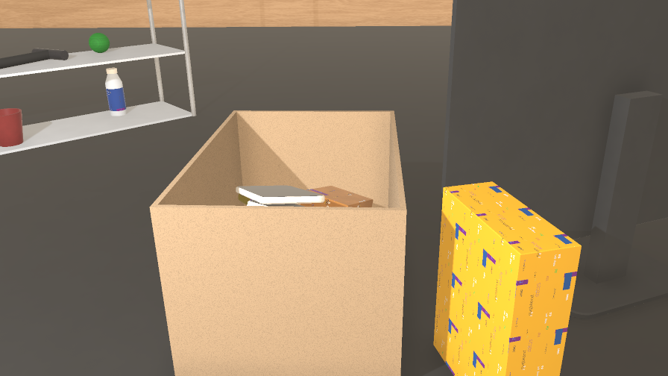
<question>the camera and the phone at x=279, y=195 less than 1000 mm apart? Answer yes or no.</question>
<answer>yes</answer>
<question>Now determine: the spot at pixel x=314, y=328 or the box at x=501, y=286, which is farther from the camera?</question>
<answer>the spot at pixel x=314, y=328</answer>
<question>What's the camera's distance to the spot at pixel x=582, y=262?</question>
<answer>approx. 882 mm</answer>
<question>Checking: how far is the box at x=501, y=286 from the phone at x=279, y=195?</question>
<answer>approx. 269 mm</answer>
<question>What distance is there between the spot at pixel x=545, y=294 and the spot at pixel x=442, y=49?</question>
<answer>approx. 2448 mm</answer>
